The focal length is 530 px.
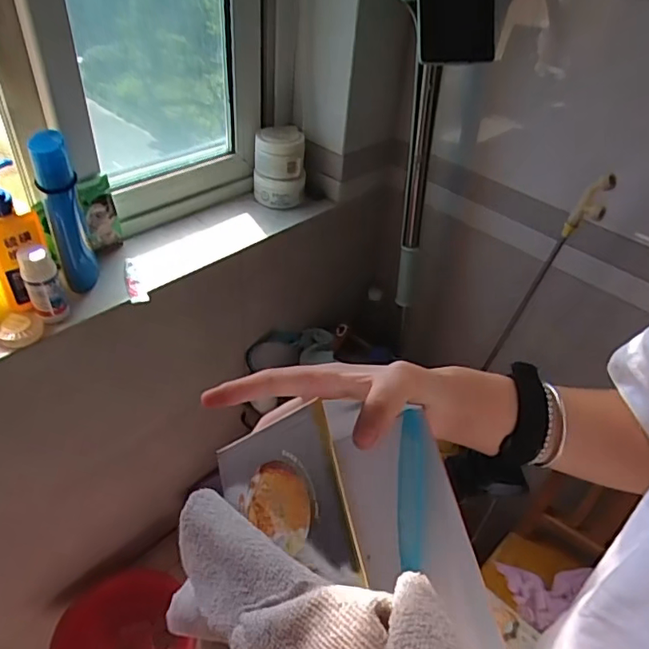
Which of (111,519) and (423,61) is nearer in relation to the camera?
(423,61)

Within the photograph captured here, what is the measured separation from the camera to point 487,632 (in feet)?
0.972

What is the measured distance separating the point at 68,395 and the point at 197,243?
34.4cm

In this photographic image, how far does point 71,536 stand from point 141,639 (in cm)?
23.1

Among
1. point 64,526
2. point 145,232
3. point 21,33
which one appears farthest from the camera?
point 64,526

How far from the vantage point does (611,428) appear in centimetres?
37.2

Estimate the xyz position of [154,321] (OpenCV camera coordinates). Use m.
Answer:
(-0.289, -0.005, 0.910)

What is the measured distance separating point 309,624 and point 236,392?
14.9cm

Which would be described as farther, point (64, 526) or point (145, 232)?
point (64, 526)

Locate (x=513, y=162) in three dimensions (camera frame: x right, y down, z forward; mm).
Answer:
(497, -426, 1406)

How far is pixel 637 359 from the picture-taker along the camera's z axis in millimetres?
355

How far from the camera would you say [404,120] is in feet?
3.916

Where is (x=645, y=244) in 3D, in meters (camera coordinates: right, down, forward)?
(0.500, -0.124, 0.832)

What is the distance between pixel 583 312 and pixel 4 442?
100.3cm

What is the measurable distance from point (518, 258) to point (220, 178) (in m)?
0.554

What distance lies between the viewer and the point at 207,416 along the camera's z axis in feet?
3.474

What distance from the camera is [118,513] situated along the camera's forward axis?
3.460ft

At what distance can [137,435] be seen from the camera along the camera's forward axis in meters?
1.003

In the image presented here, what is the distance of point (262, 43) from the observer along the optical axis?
2.843ft

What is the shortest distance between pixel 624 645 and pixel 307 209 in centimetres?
85.1

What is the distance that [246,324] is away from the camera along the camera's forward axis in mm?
1008

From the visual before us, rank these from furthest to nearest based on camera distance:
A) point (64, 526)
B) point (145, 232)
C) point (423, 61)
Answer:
point (64, 526)
point (145, 232)
point (423, 61)
